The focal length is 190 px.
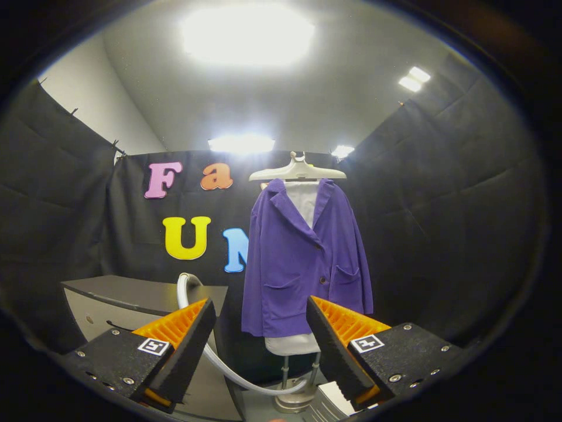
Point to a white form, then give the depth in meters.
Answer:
(293, 344), 0.422 meters

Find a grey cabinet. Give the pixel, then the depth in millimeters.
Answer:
(130,302), 286 millimeters

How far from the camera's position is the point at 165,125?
223.2 centimetres

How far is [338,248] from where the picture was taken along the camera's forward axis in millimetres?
575

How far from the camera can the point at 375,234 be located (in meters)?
1.069

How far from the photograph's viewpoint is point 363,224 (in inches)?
47.18

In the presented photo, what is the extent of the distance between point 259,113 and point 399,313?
2974 millimetres

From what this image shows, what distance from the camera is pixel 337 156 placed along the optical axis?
65.06 inches

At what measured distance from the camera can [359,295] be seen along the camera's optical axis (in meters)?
0.516

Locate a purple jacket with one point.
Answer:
(305, 257)

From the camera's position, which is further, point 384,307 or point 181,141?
point 181,141

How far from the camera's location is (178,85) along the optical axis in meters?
1.553

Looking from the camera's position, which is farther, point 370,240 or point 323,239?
point 370,240

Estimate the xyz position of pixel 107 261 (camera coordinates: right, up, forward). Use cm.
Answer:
(-102.7, -33.6, 75.3)

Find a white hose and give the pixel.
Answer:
[223, 366]

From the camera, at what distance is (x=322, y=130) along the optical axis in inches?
116.72

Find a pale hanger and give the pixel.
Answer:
[298,172]

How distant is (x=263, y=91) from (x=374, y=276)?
8.333 feet

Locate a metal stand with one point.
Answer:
(294, 392)

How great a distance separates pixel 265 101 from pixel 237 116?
1.654 ft

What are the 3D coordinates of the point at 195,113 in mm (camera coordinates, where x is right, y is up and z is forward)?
(-1162, 1609, 2197)

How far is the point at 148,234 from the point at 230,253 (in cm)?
52.4

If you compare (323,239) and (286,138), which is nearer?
(323,239)
